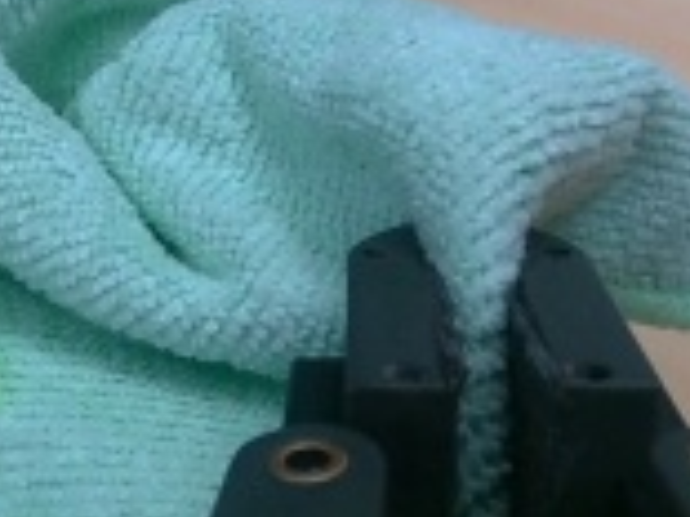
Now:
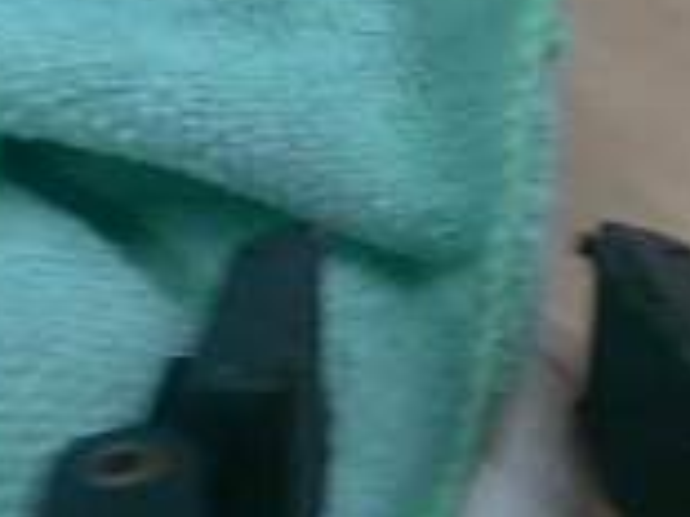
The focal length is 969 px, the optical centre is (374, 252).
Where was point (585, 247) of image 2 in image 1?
on the gripper
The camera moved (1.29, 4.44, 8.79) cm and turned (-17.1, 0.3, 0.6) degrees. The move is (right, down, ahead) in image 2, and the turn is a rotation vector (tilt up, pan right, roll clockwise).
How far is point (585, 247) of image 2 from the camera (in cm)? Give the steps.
Same point in image 1: it moves with the camera, so can't triangulate
Depth by eye ~ 9.4 cm
